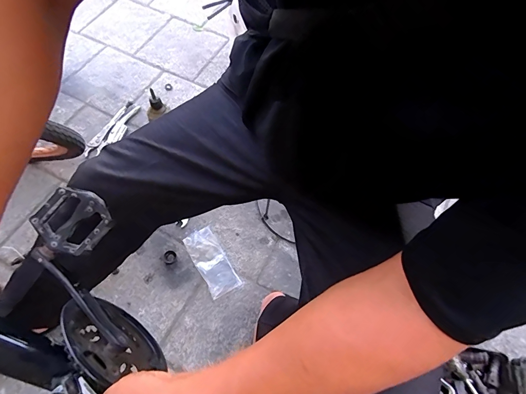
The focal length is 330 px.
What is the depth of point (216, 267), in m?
0.84
